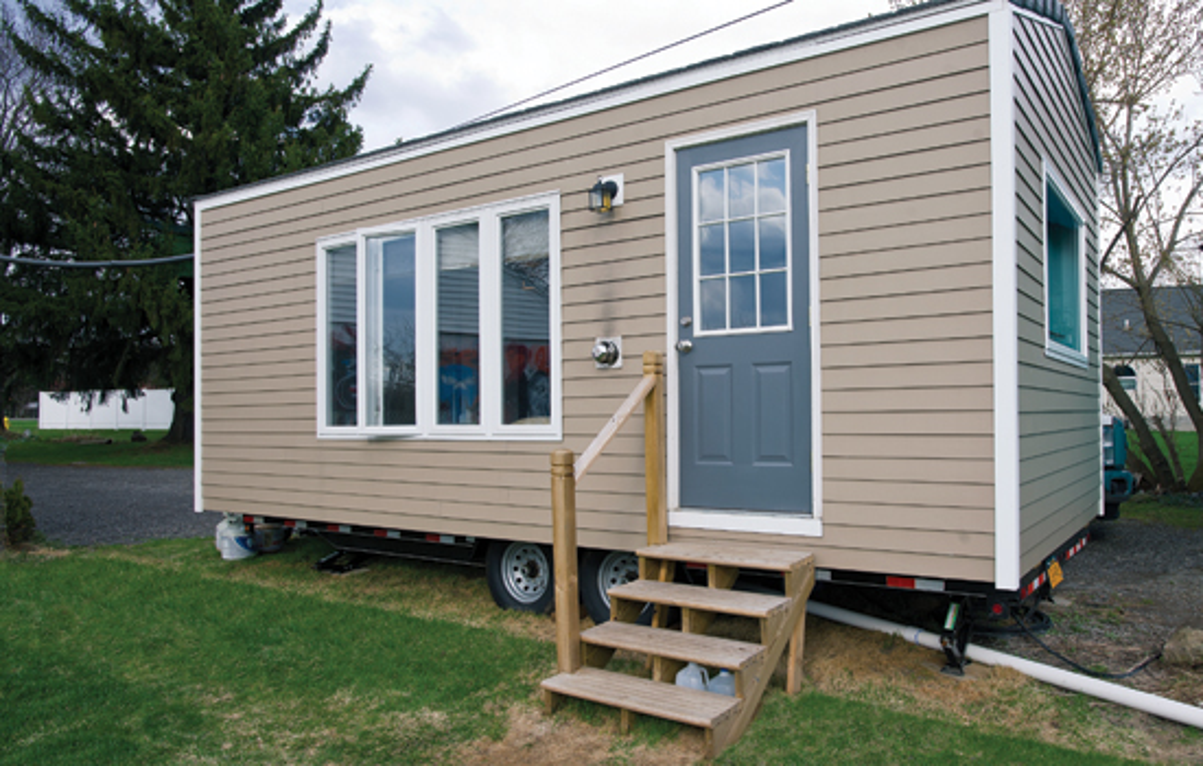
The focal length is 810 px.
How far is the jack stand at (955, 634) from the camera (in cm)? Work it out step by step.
Opposite edges: (965, 601), (951, 674)
Actual size ≈ 33.2 cm
Size in the image = √((965 - 951)² + (674 - 601)²) = 74 px
Distance from the camera = focal length × actual size / size in the image = 810 × 33.2 / 74 = 363.4 cm
